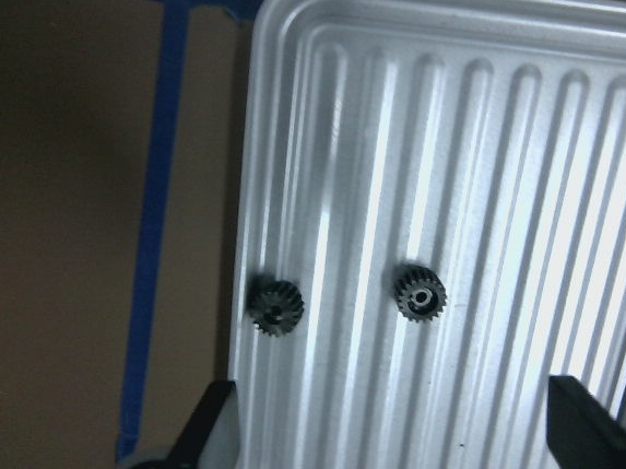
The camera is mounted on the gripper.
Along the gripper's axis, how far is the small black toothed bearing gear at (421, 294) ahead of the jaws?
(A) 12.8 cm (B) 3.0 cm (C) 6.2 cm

C

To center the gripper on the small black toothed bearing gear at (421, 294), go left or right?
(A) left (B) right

B

